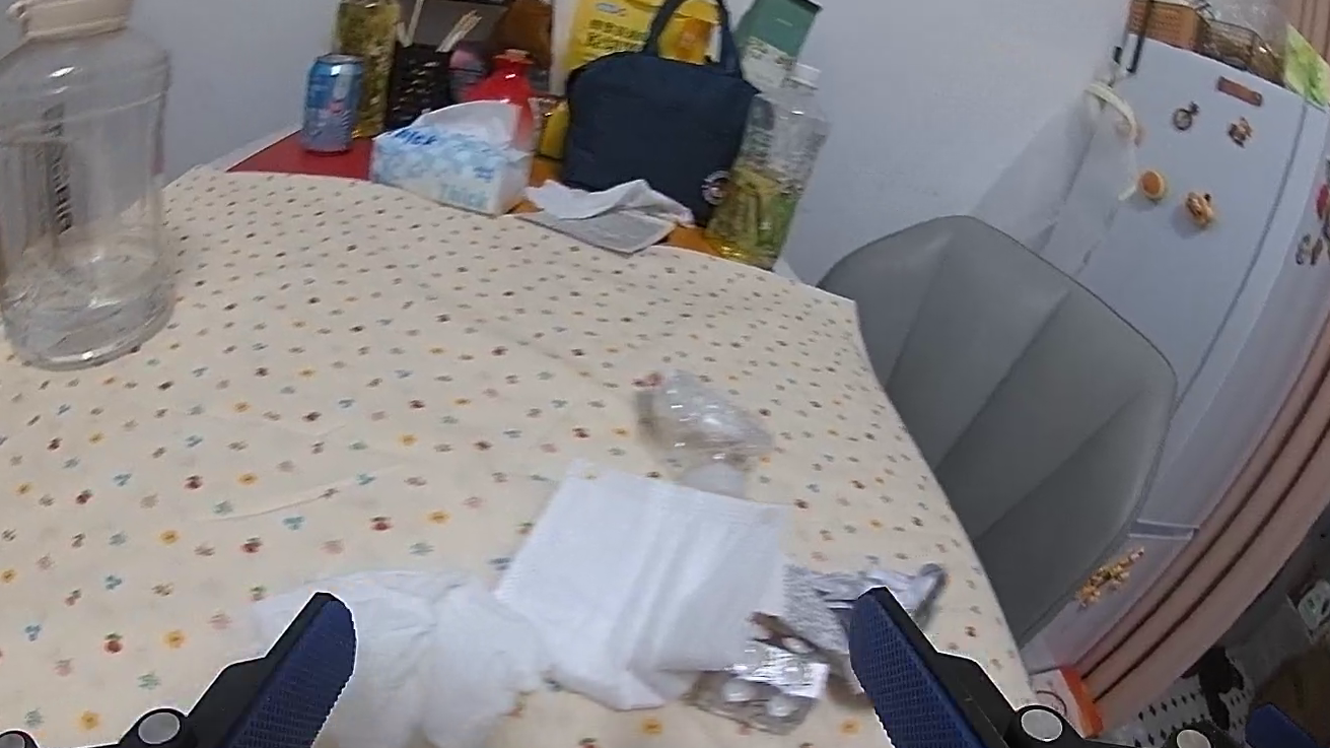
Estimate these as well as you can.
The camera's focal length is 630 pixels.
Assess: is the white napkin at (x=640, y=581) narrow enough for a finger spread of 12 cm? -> Yes
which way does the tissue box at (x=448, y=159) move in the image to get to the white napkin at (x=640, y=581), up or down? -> Down
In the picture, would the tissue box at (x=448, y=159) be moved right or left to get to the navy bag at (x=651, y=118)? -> Right
